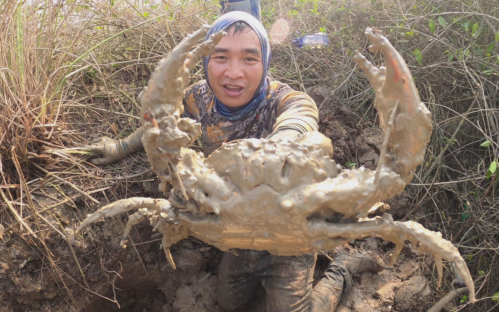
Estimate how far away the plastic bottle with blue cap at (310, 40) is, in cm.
318.6
